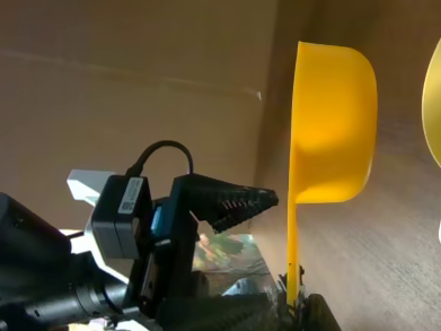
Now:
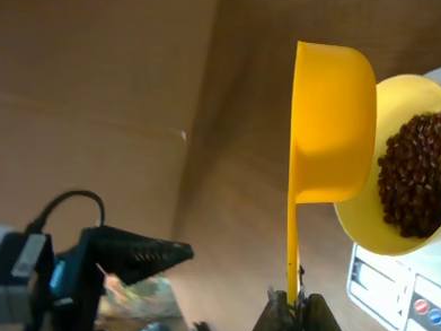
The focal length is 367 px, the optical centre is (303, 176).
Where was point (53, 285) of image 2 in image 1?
[153, 228]
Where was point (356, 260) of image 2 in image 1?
out of view
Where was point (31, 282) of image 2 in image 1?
[134, 225]
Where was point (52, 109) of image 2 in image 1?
[139, 76]
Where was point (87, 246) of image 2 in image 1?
[179, 193]
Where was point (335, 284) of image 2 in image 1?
[423, 232]
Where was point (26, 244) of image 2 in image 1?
[127, 185]
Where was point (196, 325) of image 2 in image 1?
[281, 277]
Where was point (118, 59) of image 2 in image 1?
[193, 22]
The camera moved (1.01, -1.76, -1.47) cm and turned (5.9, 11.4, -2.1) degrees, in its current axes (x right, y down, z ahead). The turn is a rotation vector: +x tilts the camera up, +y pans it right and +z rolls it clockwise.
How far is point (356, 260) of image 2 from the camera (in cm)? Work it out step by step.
In image 1: out of view, so can't triangulate
Depth ≈ 35.0 cm
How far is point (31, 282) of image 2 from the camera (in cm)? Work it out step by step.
In image 1: (134, 225)
Lens distortion: too large to triangulate
Depth ≈ 21.1 cm
